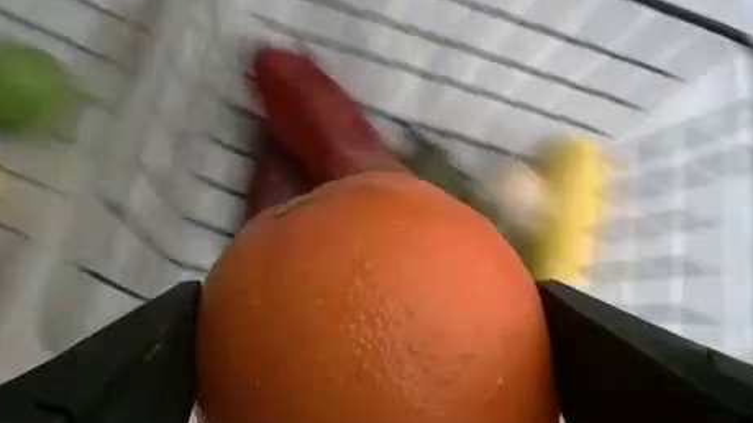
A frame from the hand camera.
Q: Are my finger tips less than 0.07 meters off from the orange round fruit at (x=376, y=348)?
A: yes
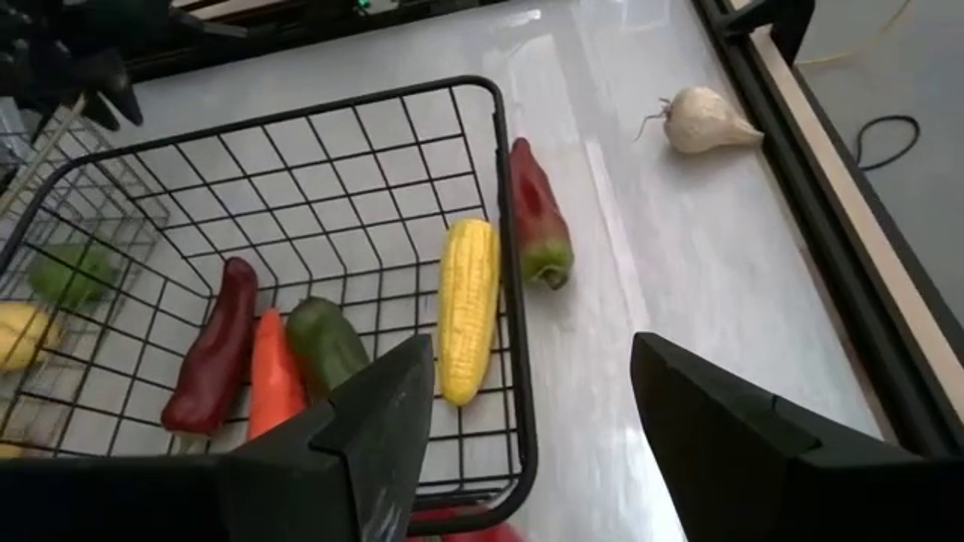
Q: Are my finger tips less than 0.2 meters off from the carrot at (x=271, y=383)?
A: no
